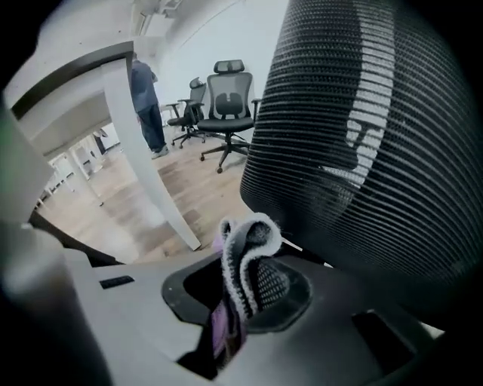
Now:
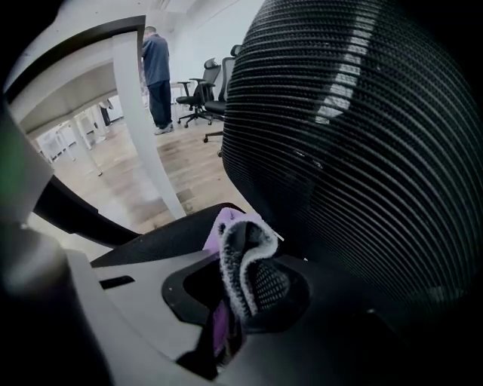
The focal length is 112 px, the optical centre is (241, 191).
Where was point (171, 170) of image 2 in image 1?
[174, 193]
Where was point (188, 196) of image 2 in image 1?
[194, 217]
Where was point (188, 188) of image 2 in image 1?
[193, 209]
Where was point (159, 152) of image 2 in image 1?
[160, 175]
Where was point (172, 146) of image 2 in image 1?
[170, 168]
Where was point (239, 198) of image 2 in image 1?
[246, 212]
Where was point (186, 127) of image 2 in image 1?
[180, 147]
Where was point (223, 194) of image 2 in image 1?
[229, 210]
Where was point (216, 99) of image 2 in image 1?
[206, 117]
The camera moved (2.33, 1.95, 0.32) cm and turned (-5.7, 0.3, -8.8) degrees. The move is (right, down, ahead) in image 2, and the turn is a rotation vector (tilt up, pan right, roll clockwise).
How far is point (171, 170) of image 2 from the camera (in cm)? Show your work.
Match in image 1: (174, 193)
Lens distortion: too large to triangulate
Estimated depth ≈ 89.3 cm
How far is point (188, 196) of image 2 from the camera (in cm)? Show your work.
Match in image 1: (194, 217)
Lens distortion: small
Without the rotation = (194, 217) rotated by (5.7, -0.3, 8.8) degrees = (191, 198)
Parallax in x = 191 - 188 = 3 px, too small to triangulate
Estimated depth ≈ 74.3 cm
